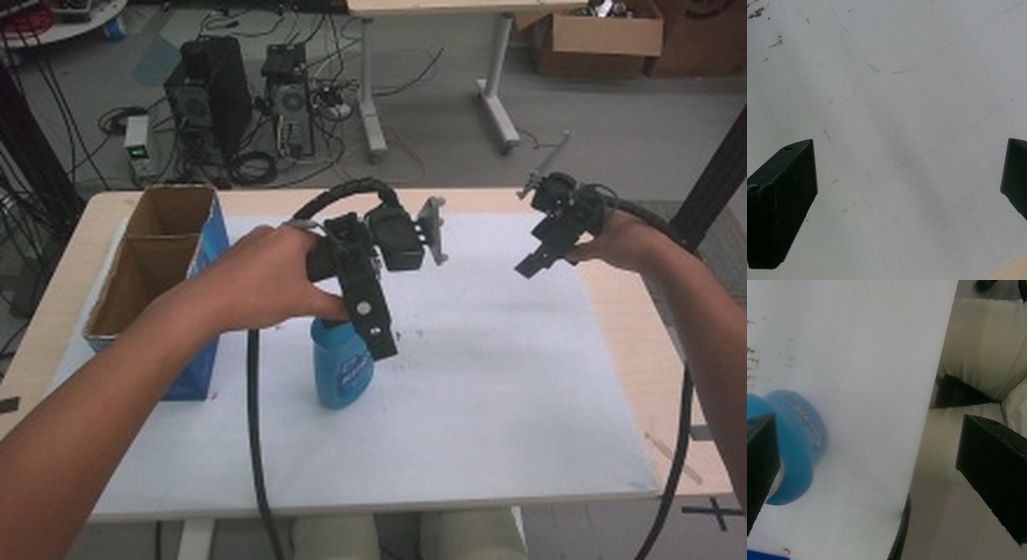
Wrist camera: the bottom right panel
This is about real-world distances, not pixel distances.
What is the distance between the spot at (x=866, y=352) and the spot at (x=830, y=428), measured point to point?
~4.2 in.
Tell me how far into the scene the spot at (x=836, y=313) sits, measured from the camera.
~11.9 in.
Estimate the distance from the camera to the spot at (x=854, y=417).
~12.7 in.
Distance of the spot at (x=752, y=321) from camera < 20 in? Write 1 for yes and 0 for no.
1
